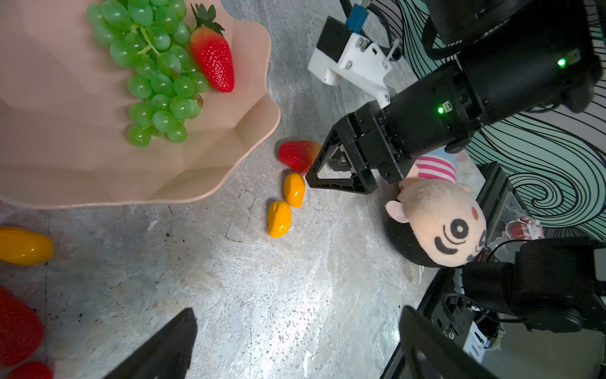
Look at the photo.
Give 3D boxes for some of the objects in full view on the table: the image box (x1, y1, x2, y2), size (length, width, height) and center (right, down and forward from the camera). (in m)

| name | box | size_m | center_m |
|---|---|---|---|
| small yellow mango | [268, 201, 292, 238] | [0.033, 0.022, 0.021] | [-0.028, 0.032, 0.239] |

